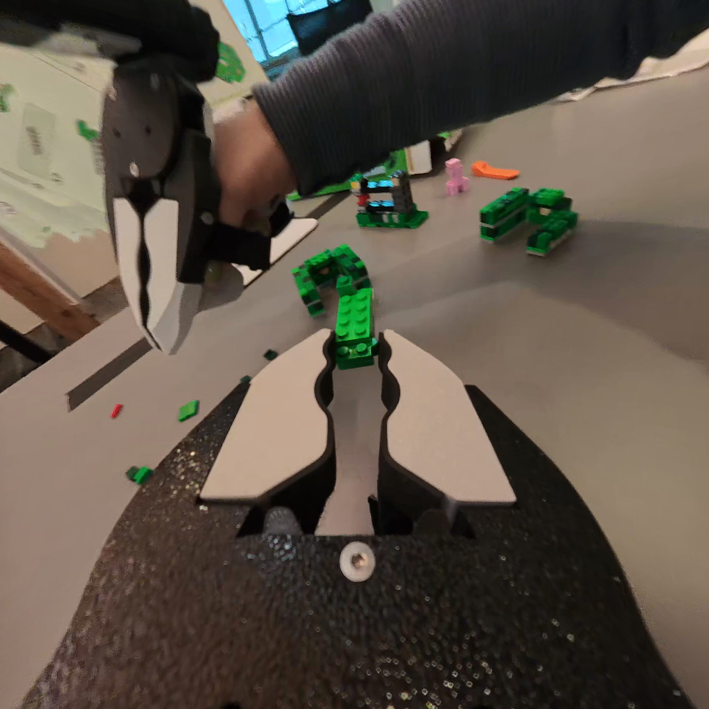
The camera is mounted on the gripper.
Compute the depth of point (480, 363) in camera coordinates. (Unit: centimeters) 20.6 centimeters
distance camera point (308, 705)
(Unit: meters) 0.036 meters
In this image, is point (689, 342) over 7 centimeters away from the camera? yes
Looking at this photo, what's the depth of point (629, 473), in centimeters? 13.9 centimeters
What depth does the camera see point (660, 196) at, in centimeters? 26.9 centimeters
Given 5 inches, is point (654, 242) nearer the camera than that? no
